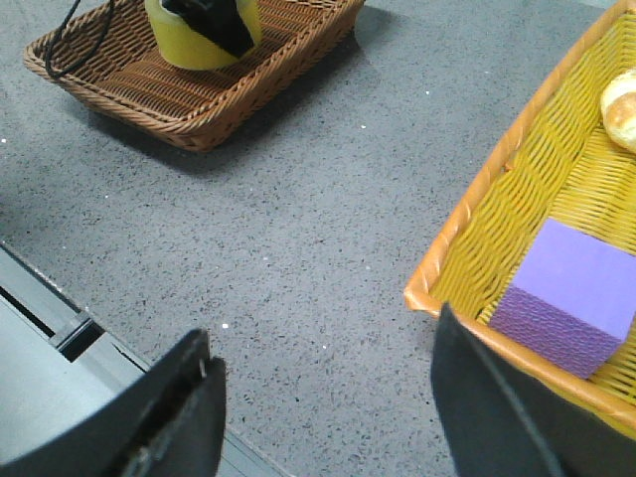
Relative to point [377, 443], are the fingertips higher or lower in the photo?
The fingertips are higher in the photo.
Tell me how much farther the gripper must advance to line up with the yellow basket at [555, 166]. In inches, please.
Around 11.4 in forward.
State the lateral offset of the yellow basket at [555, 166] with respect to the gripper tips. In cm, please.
It comes to 18.7 cm right.
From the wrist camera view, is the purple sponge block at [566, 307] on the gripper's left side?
No
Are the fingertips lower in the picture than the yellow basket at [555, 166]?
Yes.
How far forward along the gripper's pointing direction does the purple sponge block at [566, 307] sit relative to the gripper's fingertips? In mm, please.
130 mm in the pointing direction.
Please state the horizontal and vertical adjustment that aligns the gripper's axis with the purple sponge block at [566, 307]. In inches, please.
Move the gripper 5.0 in right and 2.3 in down.
